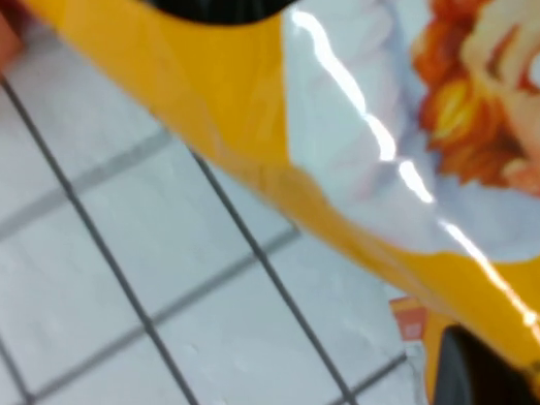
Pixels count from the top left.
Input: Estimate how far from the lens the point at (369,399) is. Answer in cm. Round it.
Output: 19cm or so.
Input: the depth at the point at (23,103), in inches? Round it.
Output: 8in from the camera.
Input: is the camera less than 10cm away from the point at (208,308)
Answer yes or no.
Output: no
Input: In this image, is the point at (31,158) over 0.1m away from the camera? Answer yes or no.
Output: yes
